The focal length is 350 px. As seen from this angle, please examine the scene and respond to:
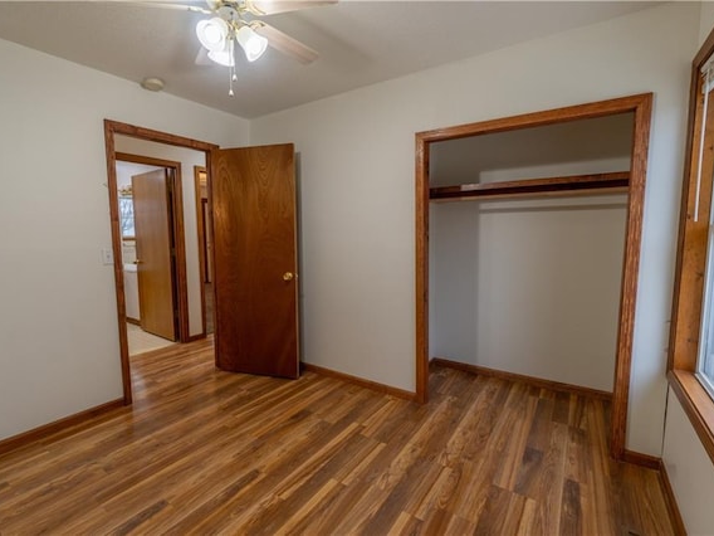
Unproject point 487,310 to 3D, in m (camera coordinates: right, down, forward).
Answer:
(1.17, 0.38, 3.16)

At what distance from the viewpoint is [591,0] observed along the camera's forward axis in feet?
5.72

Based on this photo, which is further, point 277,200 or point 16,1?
point 277,200

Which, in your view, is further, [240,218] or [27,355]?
[240,218]

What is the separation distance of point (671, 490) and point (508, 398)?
3.67ft

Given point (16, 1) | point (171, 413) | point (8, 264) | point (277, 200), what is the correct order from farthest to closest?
point (277, 200)
point (171, 413)
point (8, 264)
point (16, 1)

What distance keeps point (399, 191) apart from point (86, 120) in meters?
2.23

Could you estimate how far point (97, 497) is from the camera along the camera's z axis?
5.62ft

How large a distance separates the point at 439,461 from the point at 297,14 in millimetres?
2549

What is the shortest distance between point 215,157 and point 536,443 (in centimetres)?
333

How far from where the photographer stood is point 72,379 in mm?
2342

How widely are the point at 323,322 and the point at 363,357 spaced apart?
19.9 inches

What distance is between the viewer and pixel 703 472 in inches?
53.8

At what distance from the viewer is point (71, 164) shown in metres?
2.28

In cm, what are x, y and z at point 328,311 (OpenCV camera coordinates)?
(-26, 40, 317)

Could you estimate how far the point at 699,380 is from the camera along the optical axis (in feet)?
5.46

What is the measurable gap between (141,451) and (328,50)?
8.91ft

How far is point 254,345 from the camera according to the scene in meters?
3.24

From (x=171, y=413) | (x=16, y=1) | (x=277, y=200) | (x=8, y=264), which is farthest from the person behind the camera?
(x=277, y=200)

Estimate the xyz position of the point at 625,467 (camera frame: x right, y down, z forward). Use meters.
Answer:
(1.47, 1.09, 1.95)

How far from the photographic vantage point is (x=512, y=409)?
259 centimetres

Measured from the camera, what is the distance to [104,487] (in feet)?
5.84

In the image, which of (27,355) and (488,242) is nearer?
(27,355)
